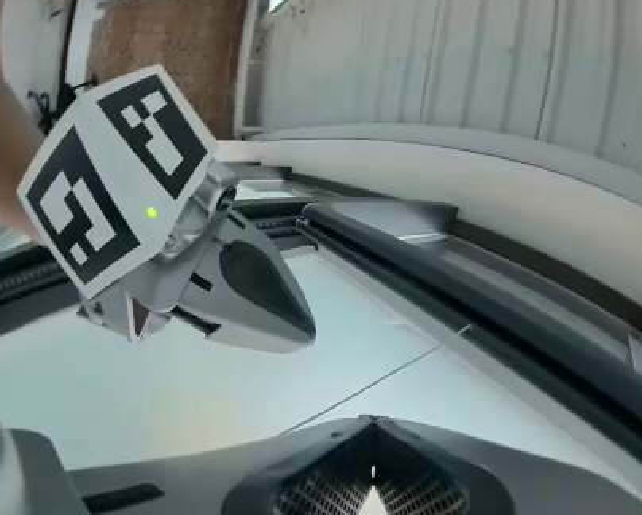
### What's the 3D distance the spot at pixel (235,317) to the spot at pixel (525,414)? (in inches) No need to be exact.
12

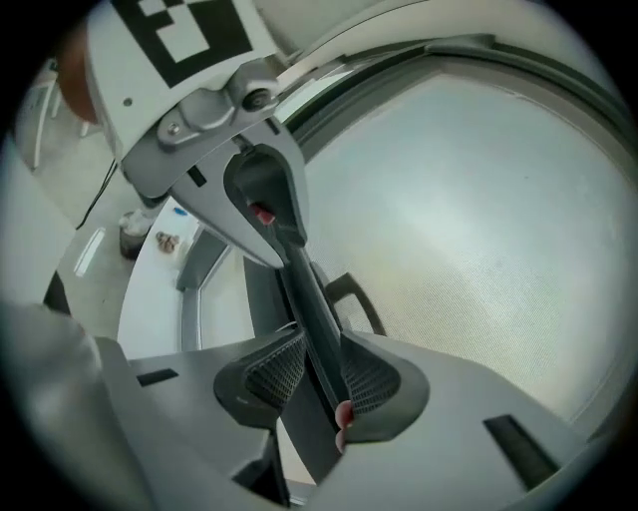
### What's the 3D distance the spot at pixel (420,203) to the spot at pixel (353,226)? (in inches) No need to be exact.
4

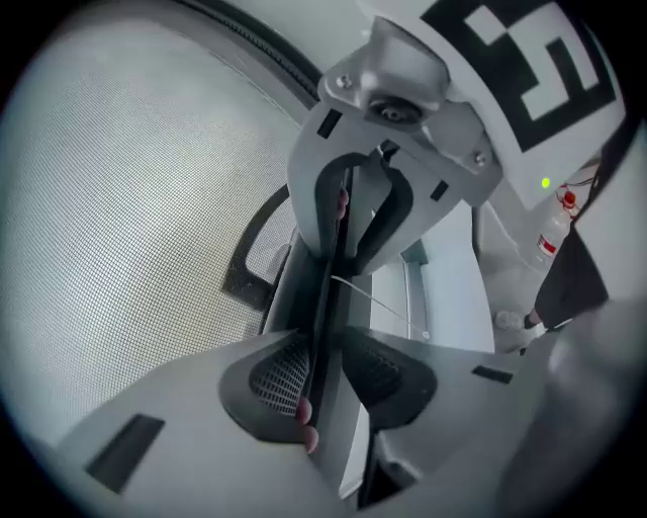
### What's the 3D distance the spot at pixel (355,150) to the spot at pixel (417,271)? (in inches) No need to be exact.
33

